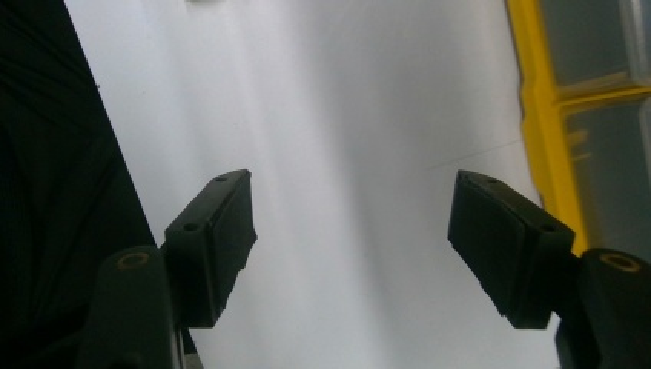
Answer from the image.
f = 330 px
**Estimate the distance between the camera and the point at (277, 339).**
I'd estimate 26.5cm.

**what depth is the point at (313, 308) at**
About 26.5cm from the camera.

**Let me check the distance from the point at (289, 94) to the point at (548, 259).**
It's about 20.4cm.

